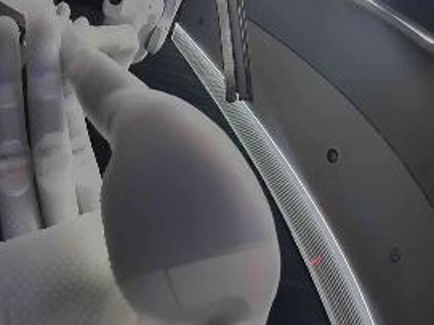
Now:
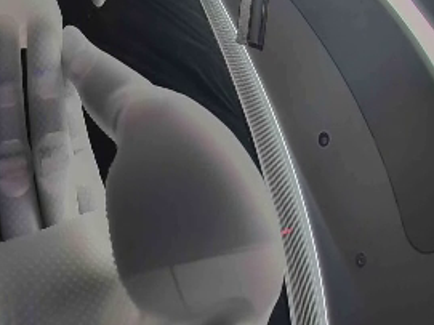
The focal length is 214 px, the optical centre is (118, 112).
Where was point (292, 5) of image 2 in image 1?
[273, 39]
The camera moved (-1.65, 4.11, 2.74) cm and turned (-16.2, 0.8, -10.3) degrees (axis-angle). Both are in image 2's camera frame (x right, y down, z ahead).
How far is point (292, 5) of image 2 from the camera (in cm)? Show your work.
In image 1: (273, 39)
Lens distortion: too large to triangulate
Depth by eye ≈ 130.1 cm
